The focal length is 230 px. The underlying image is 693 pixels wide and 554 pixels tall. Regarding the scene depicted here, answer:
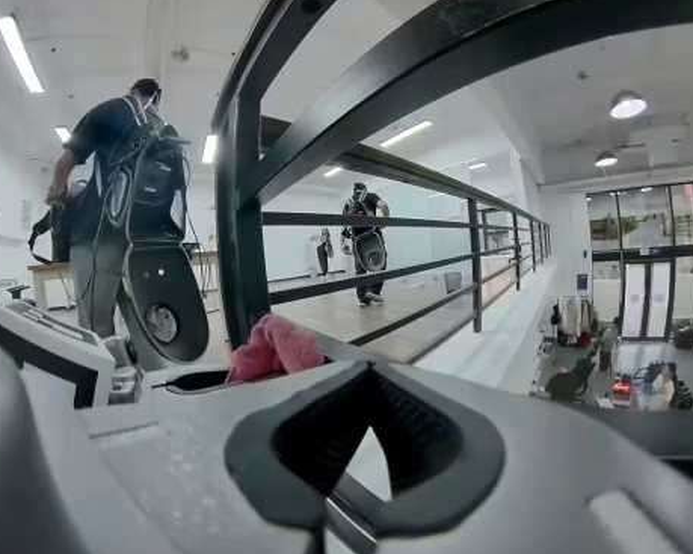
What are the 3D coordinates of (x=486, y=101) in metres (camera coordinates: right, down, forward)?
(1.380, -1.740, 1.637)

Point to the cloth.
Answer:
(275, 346)

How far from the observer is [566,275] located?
4.57 m

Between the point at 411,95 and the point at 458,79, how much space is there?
3.6cm

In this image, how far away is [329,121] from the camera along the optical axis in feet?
0.42

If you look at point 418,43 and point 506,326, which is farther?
point 506,326

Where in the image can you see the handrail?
[562,2]

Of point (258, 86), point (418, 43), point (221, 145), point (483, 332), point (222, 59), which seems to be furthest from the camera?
point (222, 59)

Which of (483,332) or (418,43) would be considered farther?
(483,332)

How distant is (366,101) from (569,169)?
7307mm

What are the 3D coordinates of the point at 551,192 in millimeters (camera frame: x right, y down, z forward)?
(5537, -2190, 4501)

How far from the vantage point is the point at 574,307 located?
433.9 cm

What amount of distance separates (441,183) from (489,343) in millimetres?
874

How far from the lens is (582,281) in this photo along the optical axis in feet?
13.98

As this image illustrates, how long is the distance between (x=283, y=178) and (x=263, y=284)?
0.522 ft

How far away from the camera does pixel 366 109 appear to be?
115mm

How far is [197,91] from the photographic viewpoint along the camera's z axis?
260.8 centimetres

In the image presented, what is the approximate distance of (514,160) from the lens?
3.05 m

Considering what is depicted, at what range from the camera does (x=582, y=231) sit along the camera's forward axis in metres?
4.10
